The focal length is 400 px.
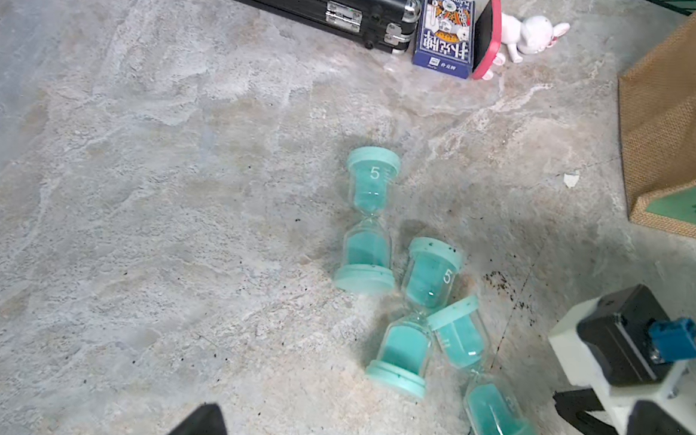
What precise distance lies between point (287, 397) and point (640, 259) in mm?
340

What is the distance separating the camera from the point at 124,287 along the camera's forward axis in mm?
306

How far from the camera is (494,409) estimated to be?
28.3 cm

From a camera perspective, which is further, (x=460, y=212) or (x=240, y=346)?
(x=460, y=212)

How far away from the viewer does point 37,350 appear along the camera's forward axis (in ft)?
0.957

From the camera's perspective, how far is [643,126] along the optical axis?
36.6 centimetres

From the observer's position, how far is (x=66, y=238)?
12.31 inches

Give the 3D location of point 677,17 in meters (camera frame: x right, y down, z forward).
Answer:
(0.472, -0.270, 0.481)

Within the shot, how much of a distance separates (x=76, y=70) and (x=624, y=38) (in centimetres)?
58.1

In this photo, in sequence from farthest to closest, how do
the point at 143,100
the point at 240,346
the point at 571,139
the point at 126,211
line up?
1. the point at 571,139
2. the point at 143,100
3. the point at 126,211
4. the point at 240,346

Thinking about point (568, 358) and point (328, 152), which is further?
point (328, 152)

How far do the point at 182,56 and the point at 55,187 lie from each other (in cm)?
13.1

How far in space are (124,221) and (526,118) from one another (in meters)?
0.361

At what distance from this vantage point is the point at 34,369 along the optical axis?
28.9 centimetres

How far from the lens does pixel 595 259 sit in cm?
34.9

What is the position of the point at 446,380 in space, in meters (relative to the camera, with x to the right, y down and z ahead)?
(0.078, 0.117, 0.307)

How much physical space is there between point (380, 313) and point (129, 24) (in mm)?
308

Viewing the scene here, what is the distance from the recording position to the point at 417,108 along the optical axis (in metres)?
0.377

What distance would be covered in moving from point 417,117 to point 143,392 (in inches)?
11.13

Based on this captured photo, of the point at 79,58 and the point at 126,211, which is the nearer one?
the point at 126,211

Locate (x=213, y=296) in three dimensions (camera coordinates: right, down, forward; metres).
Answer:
(-0.090, 0.050, 0.310)

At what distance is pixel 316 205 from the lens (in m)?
0.338

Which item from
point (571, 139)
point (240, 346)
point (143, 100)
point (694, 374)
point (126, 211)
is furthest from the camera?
point (571, 139)
